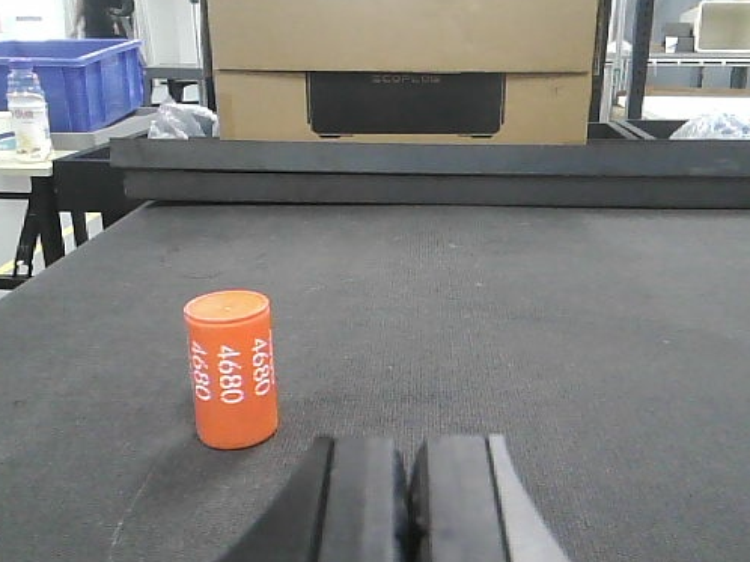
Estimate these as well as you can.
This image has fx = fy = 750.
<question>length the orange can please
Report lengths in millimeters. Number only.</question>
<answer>88</answer>
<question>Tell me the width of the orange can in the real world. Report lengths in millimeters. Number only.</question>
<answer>44</answer>
